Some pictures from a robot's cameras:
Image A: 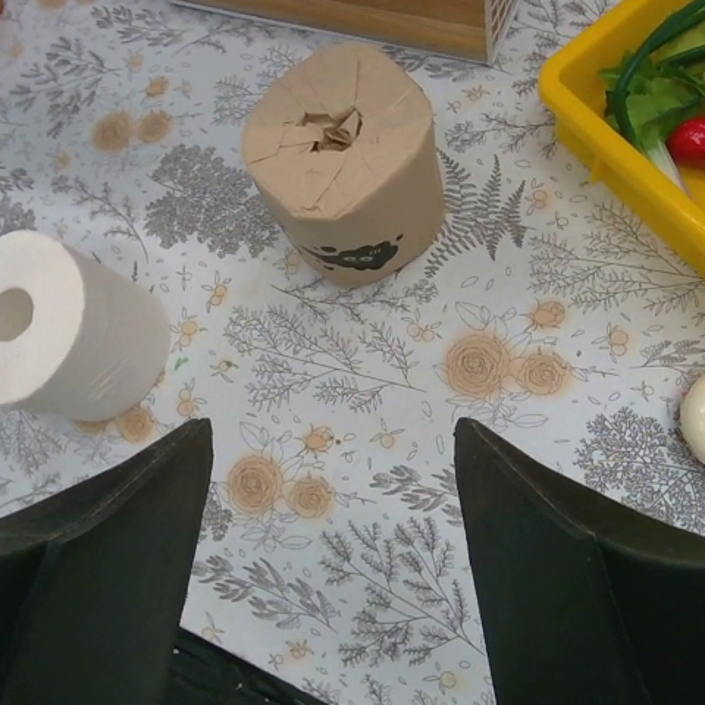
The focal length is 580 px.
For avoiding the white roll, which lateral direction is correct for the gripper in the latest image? right
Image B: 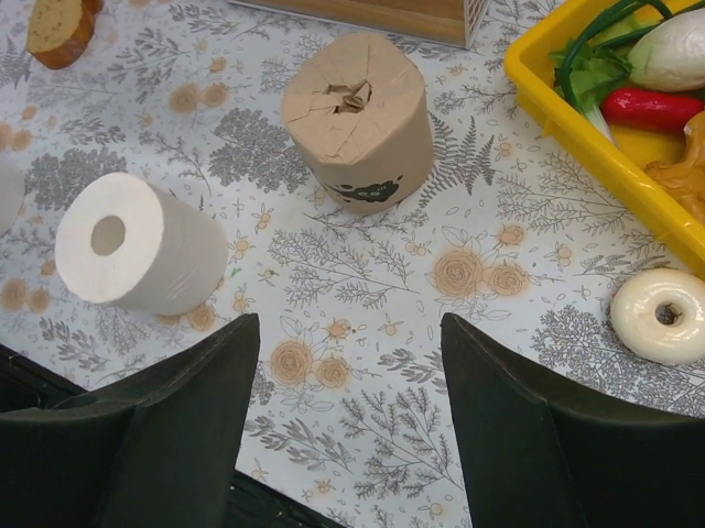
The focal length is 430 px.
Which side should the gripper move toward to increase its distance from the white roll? right
